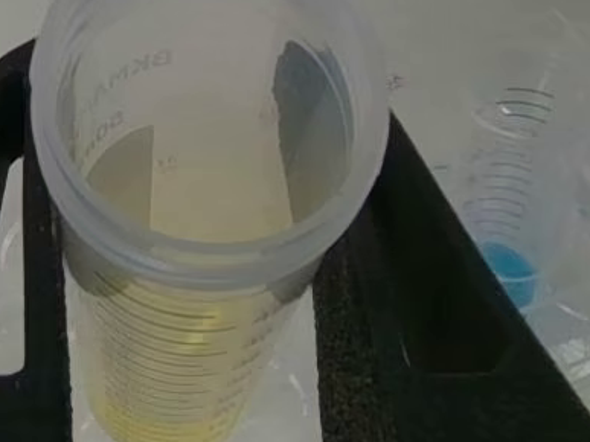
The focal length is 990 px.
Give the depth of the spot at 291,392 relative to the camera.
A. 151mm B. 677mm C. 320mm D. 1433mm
C.
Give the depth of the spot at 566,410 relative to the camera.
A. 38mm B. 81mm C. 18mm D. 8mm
B.
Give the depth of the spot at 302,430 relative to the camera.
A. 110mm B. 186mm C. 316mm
C.
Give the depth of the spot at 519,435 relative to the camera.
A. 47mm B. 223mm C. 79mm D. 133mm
C.
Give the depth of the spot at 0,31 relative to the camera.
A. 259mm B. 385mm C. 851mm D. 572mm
B.
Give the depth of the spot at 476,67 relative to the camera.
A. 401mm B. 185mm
A.
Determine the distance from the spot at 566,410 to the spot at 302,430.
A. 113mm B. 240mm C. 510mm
B.
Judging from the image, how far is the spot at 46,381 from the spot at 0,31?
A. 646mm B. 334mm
B.
